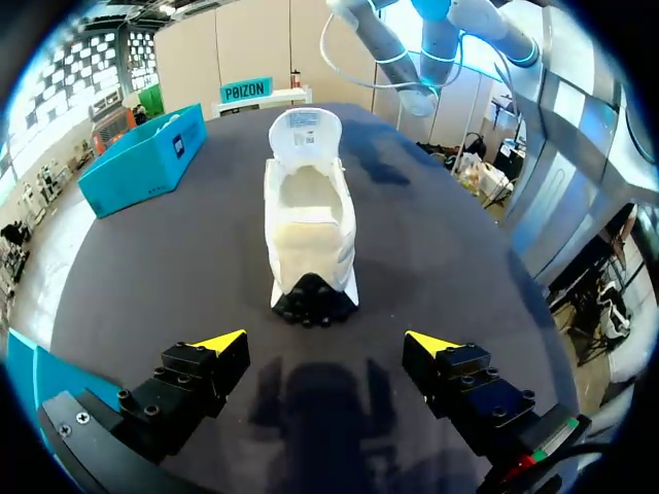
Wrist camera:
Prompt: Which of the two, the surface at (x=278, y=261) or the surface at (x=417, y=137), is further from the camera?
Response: The surface at (x=417, y=137).

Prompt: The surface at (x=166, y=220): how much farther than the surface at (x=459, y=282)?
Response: 7.0 cm.

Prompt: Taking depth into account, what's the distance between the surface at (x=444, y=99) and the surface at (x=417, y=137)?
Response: 61.7 cm.

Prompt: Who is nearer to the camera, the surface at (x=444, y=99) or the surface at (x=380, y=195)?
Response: The surface at (x=380, y=195).

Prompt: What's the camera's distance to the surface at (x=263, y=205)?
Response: 34.4 cm.

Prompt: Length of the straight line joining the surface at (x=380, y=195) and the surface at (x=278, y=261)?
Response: 26.3 cm.

